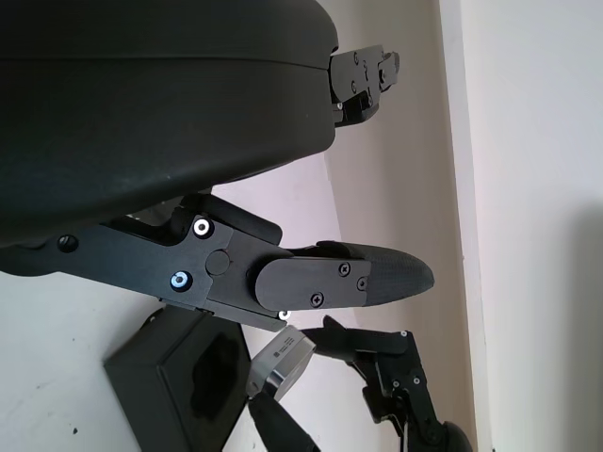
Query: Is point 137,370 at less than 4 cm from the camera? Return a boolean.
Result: false
